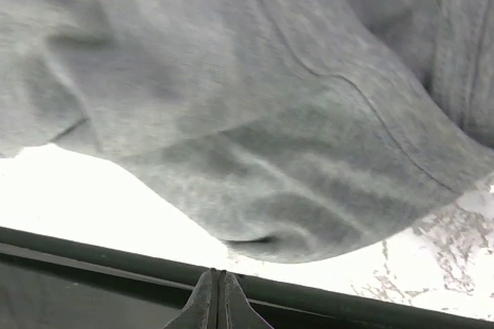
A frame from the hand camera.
fingertip-to-grey shirt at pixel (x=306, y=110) lateral offset ... Right 32 mm
the grey shirt approach depth from the gripper tips ... 48 mm
